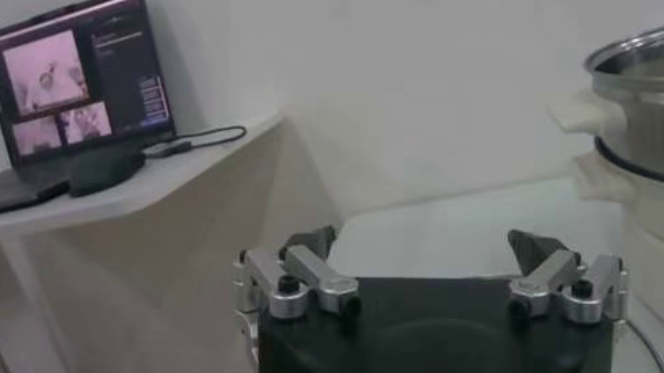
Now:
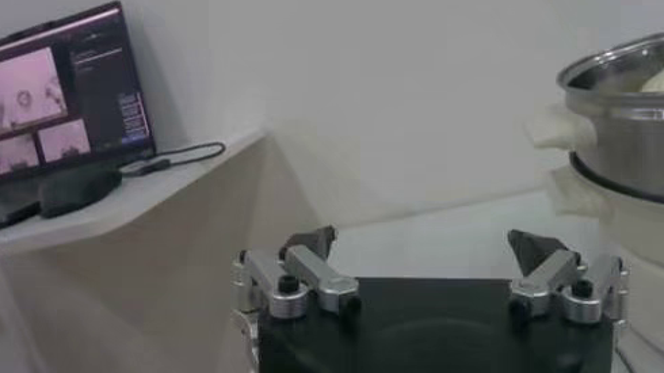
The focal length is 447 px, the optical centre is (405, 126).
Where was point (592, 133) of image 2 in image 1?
[622, 118]
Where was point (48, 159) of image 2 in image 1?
[70, 141]
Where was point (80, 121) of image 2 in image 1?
[101, 103]
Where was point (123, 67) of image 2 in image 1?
[144, 50]
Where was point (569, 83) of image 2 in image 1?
[596, 68]
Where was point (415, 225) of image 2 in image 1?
[431, 211]
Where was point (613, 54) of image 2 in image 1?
[640, 41]
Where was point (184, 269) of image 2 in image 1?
[202, 250]
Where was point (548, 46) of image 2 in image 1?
[568, 34]
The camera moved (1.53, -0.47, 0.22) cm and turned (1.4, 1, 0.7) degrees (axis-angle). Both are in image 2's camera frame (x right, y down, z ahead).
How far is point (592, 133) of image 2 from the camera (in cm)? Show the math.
Same point in image 1: (622, 118)
Lens distortion: small
Without the rotation = (622, 118) rotated by (-1.4, -1, -0.7) degrees = (612, 126)
Parallax in x = 612 − 592 = 20 px
Pixels from centre = 612 − 405 = 207 px
Depth = (focal length × move right − pixels from centre × move ahead) ÷ parallax = (447 × 1.53 − 207 × 0.22) ÷ 20 = (683.91 − 45.54) ÷ 20 = 638.37 ÷ 20 = 31.9 cm
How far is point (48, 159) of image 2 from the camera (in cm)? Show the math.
Same point in image 1: (70, 141)
Lens distortion: small
Without the rotation = (70, 141) rotated by (-1.4, -1, -0.7) degrees = (58, 156)
Parallax in x = 58 − 48 = 10 px
Pixels from centre = 58 − 405 = -347 px
Depth = (focal length × move right − pixels from centre × move ahead) ÷ parallax = (447 × 1.53 − (-347) × 0.22) ÷ 10 = (683.91 − (-76.34)) ÷ 10 = 760.25 ÷ 10 = 76.0 cm
